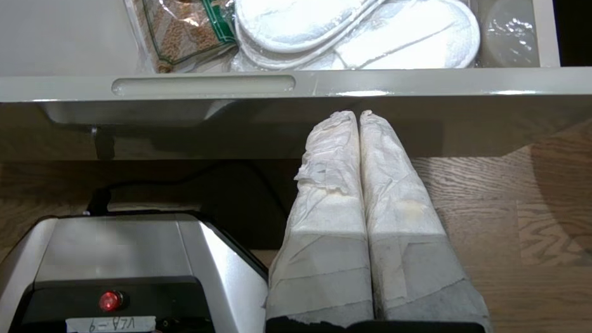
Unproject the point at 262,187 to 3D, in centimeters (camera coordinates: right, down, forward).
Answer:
(-6.9, 4.3, 86.9)

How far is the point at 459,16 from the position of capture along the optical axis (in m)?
0.420

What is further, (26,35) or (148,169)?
(148,169)

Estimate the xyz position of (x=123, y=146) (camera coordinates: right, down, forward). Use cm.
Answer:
(-15.8, -1.9, 38.5)

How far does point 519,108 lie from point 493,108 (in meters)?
0.018

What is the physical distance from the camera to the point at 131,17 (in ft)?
1.592

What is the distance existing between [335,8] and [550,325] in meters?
0.751

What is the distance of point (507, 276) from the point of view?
2.575ft

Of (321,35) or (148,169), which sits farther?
(148,169)

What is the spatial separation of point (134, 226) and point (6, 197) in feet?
1.665

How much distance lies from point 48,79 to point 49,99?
0.015 m

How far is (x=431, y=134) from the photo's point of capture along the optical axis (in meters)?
0.330

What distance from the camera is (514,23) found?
1.088 feet

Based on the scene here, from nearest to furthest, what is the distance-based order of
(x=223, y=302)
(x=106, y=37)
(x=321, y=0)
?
(x=321, y=0)
(x=106, y=37)
(x=223, y=302)

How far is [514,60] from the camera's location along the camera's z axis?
340mm

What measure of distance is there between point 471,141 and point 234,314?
42.1 centimetres

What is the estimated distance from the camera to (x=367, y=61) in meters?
0.427

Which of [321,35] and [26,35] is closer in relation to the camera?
[321,35]

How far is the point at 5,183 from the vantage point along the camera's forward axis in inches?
36.87

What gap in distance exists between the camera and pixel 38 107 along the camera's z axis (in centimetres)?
28.4

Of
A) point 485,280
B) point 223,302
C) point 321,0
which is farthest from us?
point 485,280

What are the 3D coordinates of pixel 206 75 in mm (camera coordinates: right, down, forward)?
(-56, -58, 261)

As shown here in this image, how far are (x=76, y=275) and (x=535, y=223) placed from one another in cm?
82.0
